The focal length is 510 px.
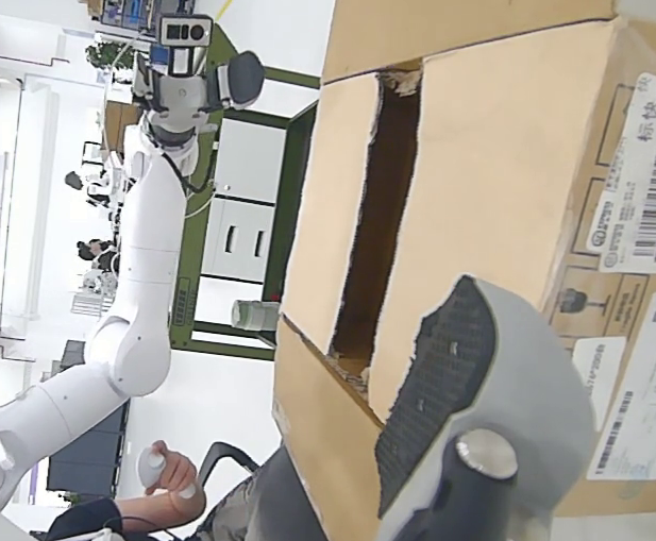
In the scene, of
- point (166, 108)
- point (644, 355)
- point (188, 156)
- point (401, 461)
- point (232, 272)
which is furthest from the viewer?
point (232, 272)

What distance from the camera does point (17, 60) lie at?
245.25 inches

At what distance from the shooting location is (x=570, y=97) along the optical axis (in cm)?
24.4

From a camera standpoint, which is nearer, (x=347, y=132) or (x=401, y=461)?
(x=401, y=461)

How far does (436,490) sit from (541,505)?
1.7 centimetres

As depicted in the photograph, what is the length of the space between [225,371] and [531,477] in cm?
349.1

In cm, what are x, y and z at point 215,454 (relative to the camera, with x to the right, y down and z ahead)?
(-28.4, 46.3, 123.6)

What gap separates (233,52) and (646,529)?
109.1cm

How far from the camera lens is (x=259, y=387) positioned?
2.905 metres

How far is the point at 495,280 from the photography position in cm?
27.5

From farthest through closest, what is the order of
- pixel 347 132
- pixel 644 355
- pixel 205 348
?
pixel 205 348 > pixel 347 132 > pixel 644 355

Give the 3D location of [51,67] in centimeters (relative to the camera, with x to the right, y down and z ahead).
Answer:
(-378.6, -286.2, 632.1)

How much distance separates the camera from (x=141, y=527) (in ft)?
3.024

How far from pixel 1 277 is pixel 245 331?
649.9 cm

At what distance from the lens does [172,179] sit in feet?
2.086

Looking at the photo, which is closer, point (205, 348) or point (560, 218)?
point (560, 218)

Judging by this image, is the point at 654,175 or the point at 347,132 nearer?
the point at 654,175

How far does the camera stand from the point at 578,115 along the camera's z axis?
0.239 metres

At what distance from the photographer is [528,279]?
256 millimetres

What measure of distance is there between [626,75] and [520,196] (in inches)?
2.45

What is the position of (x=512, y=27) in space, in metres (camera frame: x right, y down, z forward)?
(0.088, -0.119, 0.273)

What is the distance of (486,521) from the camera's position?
71 mm

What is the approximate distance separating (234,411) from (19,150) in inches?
212.50
